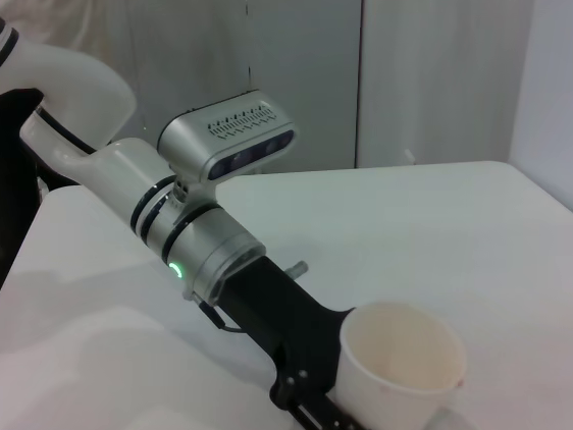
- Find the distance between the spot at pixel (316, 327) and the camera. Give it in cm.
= 38.9
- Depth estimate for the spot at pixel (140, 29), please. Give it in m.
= 1.539
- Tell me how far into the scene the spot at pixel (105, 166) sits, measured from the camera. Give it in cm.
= 43.2
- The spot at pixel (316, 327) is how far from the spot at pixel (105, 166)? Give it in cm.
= 18.4
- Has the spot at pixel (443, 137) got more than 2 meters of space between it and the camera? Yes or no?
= No
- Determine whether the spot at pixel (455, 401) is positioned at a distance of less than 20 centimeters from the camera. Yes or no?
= No
